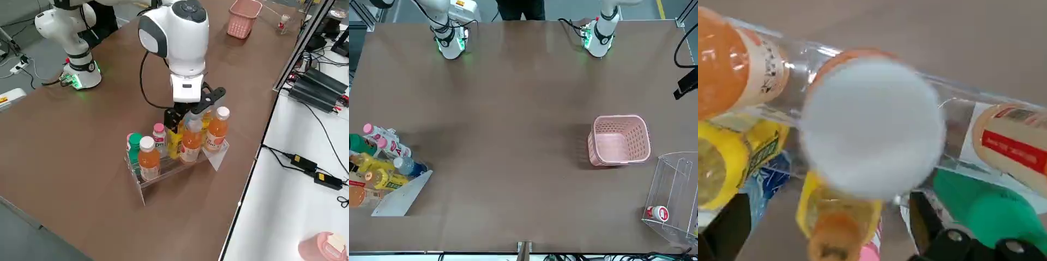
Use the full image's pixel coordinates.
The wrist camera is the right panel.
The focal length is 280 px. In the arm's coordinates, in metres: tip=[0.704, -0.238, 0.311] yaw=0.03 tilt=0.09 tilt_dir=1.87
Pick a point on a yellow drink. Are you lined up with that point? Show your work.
Yellow drink: pixel (833, 221)
Where the gripper would land: (847, 125)
Gap right in the picture ≈ -0.001 m
Gap up in the picture ≈ -0.022 m
Picture right, in the arm's axes = (cos(yaw), sin(yaw)) = (cos(0.03), sin(0.03)) = (1.000, 0.030)
Picture up, in the arm's axes = (-sin(yaw), cos(yaw)) = (-0.030, 1.000)
Move = gap right × picture right + gap up × picture up = -0.001 × (1.000, 0.030) + (-0.022) × (-0.030, 1.000) = (0.000, -0.022) m
Goal = tip + move = (0.704, -0.238) + (0.000, -0.022) = (0.704, -0.260) m
Length of the move = √(0.000² + (-0.022)²) = 0.022 m
Lined up (within 0.02 m)? 0.022 ≥ 0.02, so no
